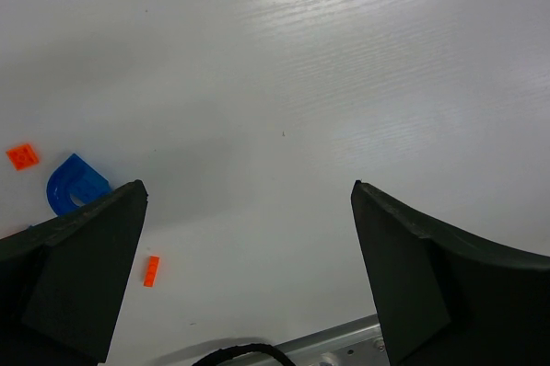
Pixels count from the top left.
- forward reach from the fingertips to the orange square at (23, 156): 81 millimeters
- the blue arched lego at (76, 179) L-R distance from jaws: left 128 millimeters
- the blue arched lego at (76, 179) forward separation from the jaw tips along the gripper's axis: 68 millimeters
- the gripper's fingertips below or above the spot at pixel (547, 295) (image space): above
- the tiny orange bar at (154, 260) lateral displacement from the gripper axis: left 83 millimeters
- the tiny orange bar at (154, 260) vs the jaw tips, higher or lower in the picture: lower
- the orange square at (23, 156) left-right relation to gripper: left
